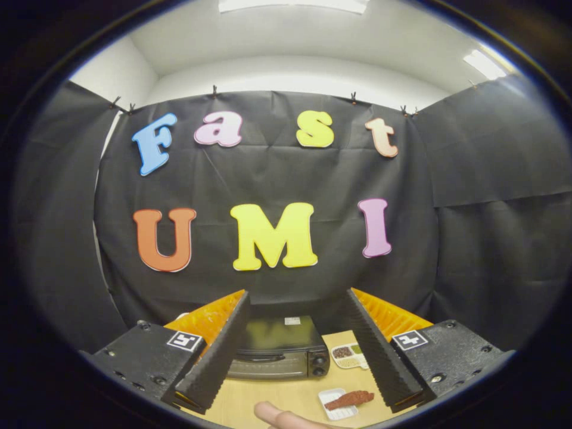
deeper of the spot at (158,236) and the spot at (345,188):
the spot at (345,188)
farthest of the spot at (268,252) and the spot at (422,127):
the spot at (422,127)
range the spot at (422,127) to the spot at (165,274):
171.9 centimeters
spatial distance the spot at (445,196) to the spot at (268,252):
98.0 centimeters
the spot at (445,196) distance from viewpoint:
76.8 centimeters
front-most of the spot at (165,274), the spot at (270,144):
the spot at (165,274)
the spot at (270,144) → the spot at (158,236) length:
68.3 centimeters
